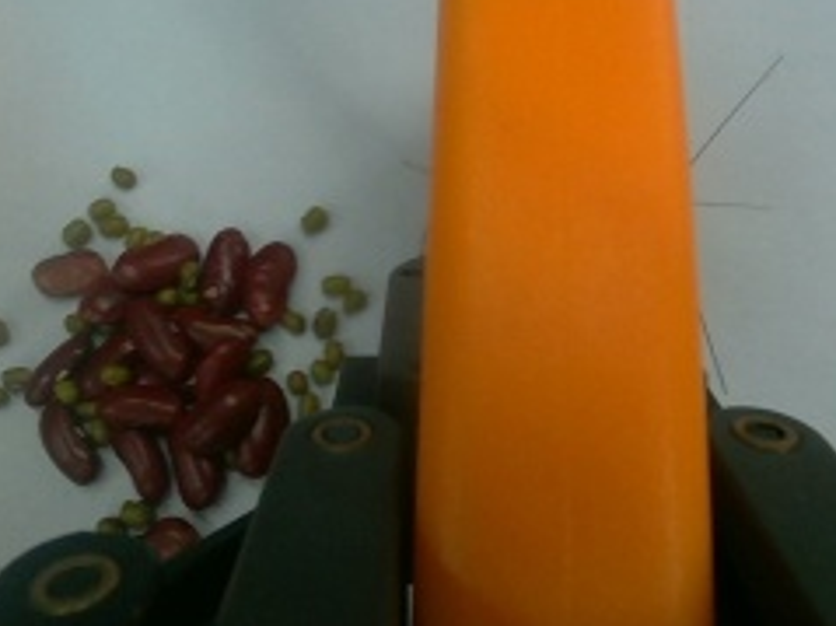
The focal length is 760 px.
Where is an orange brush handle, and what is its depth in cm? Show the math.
Pixel: (561, 466)
Edges: (428, 272), (694, 272)
Apparent size = 694 - 428 = 266 px
Real size ≈ 2.5 cm
Depth = focal length · real size / apparent size = 760 · 2.5 / 266 = 7.1 cm
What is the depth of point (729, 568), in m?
0.068
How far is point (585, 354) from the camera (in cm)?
6.9
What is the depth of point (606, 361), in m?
0.069
